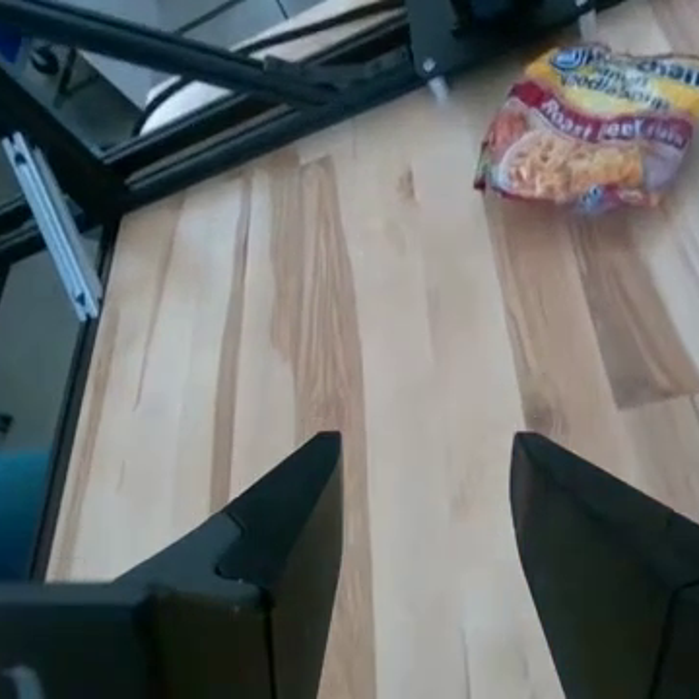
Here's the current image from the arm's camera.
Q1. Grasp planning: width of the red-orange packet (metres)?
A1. 0.103 m.

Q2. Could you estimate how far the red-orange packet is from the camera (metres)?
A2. 0.334 m.

